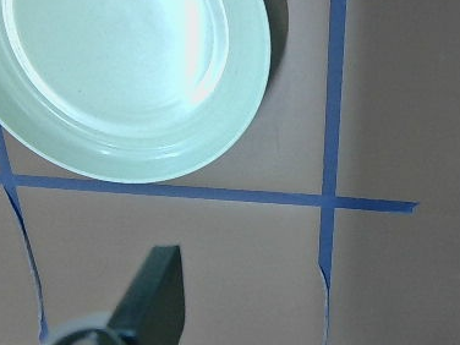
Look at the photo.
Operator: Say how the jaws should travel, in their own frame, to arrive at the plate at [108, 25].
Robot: left 14.4 cm, up 5.4 cm, forward 21.1 cm
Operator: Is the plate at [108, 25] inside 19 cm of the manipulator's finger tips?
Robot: no
